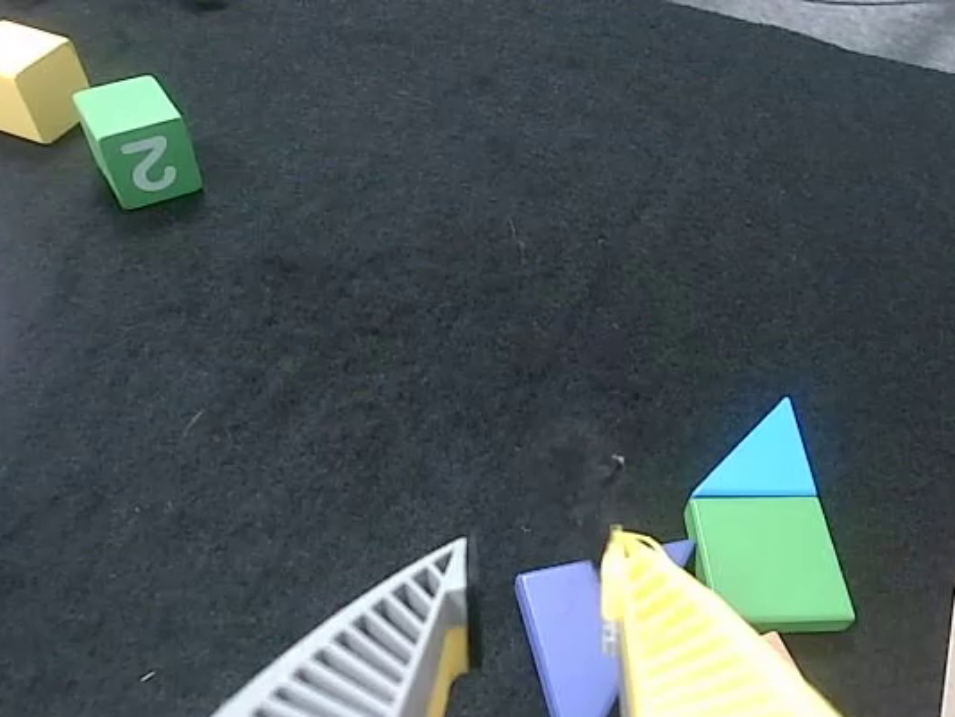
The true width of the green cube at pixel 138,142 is 0.031 m.
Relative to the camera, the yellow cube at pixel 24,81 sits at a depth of 0.267 m.
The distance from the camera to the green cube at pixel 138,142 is 0.256 m.
